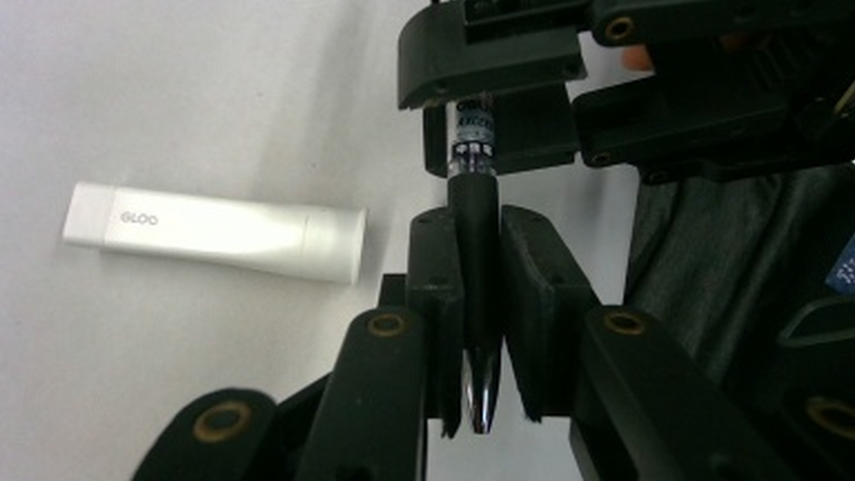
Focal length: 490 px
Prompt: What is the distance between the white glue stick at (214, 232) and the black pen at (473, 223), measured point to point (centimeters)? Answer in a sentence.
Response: The actual distance between the white glue stick at (214, 232) and the black pen at (473, 223) is close to 9.3 cm.

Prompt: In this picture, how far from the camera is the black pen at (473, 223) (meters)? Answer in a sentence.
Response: The distance from the camera to the black pen at (473, 223) is 0.092 m.

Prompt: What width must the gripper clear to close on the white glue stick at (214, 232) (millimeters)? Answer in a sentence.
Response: Width-wise, the white glue stick at (214, 232) comes in at 19 mm.

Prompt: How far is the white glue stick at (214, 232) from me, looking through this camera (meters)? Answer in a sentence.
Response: The camera sees the white glue stick at (214, 232) at a depth of 0.147 m.

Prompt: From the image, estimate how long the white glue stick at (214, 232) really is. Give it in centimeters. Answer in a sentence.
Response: The physical length of the white glue stick at (214, 232) comes to roughly 8.8 cm.

